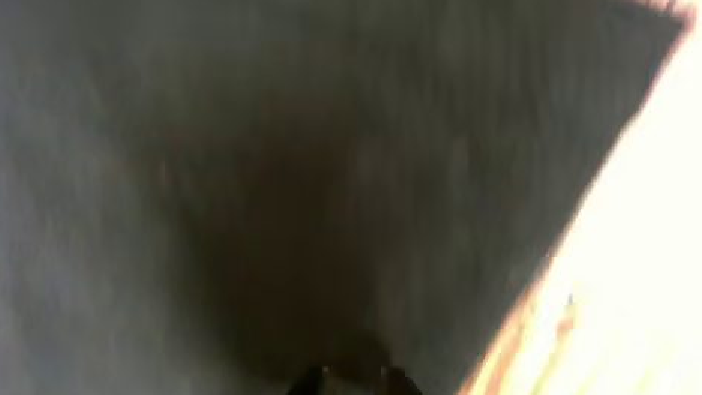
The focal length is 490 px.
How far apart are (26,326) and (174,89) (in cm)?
7.1

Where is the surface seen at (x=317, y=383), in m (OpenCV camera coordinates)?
(-0.006, 0.032, 0.082)

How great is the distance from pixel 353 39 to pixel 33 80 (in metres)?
0.060

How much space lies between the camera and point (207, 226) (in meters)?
0.099

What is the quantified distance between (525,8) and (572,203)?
3.7cm

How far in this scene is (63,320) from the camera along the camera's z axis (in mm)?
111

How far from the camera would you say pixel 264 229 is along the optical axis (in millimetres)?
99

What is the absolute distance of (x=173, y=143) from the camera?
94 mm

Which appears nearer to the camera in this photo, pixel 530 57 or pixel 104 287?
pixel 530 57

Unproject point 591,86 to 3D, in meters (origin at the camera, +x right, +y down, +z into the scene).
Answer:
(0.042, -0.019, 0.085)

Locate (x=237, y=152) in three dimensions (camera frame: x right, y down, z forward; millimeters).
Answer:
(-22, -9, 93)

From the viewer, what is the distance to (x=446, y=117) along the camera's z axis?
0.088 m

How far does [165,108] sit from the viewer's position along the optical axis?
0.091m

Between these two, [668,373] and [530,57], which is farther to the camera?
[668,373]

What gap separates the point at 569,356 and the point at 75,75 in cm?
11.6

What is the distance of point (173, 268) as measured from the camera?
104 millimetres

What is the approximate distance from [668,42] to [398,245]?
0.059 meters

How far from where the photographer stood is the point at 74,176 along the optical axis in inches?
3.83

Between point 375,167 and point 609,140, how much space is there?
43mm

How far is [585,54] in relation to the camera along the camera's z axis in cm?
8.3
